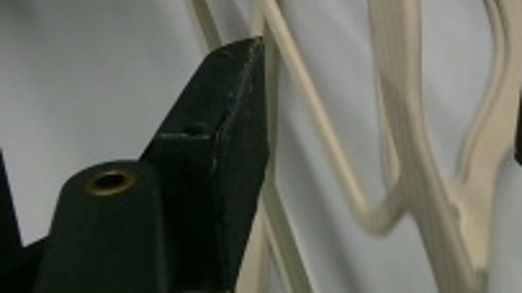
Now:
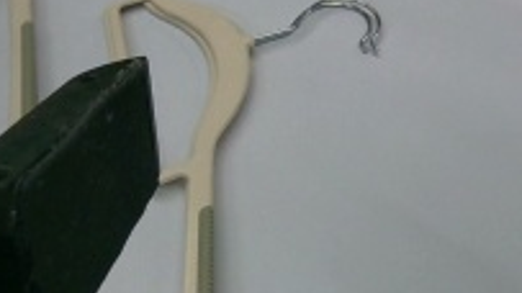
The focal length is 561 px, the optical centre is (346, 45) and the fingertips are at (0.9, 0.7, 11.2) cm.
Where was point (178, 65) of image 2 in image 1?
[453, 22]
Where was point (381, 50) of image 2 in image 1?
out of view
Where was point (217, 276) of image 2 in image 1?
out of view
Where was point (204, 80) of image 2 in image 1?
[486, 58]
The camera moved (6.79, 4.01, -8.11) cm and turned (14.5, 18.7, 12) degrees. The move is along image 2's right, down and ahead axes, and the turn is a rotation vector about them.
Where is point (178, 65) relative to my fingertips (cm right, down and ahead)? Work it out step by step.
Same point in image 1: (453, 22)
Lens distortion: small
Corrected for the turn = (453, 22) rotated by (-14.5, -18.7, -12) degrees = (277, 163)
Parallax in x = 277 - 178 = 99 px
Pixels from centre = 277 - 346 = -69 px
Depth = (focal length * move right - pixels from centre * move ahead) / parallax = (561 * 6.79 - (-69) * (-8.11)) / 99 = (3809.19 - 559.59) / 99 = 3249.6 / 99 = 32.8 cm
Right of the camera = (x - centre x) * depth / focal length = (178 - 346) * 32.8 / 561 = -9.8 cm
Down from the camera = (y - centre y) * depth / focal length = (65 - 45) * 32.8 / 561 = 1.2 cm
From the fingertips = (right, down, depth) - fingertips = (-9.8, 1.2, 32.8) - (0.9, 0.7, 11.2) = (-10.7, 0.5, 21.6) cm
Would the fingertips close on that exact spot? no
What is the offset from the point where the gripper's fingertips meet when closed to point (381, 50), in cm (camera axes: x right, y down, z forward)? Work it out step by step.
Same point in image 1: out of view, so can't triangulate
Estimated depth: about 32.7 cm
Right of the camera = (x - centre x) * depth / focal length = (381 - 346) * 32.7 / 561 = 2.0 cm
Down from the camera = (y - centre y) * depth / focal length = (50 - 45) * 32.7 / 561 = 0.3 cm
From the fingertips = (right, down, depth) - fingertips = (2.0, 0.3, 32.7) - (0.9, 0.7, 11.2) = (1.1, -0.4, 21.5) cm
Would the fingertips close on that exact spot? no
